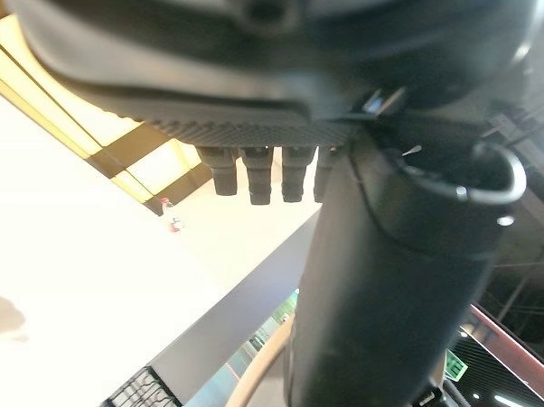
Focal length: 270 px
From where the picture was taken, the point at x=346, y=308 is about 3in away.
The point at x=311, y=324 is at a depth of 3in.
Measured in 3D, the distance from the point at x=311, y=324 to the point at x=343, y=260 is 1in.
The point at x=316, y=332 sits 3in from the camera.
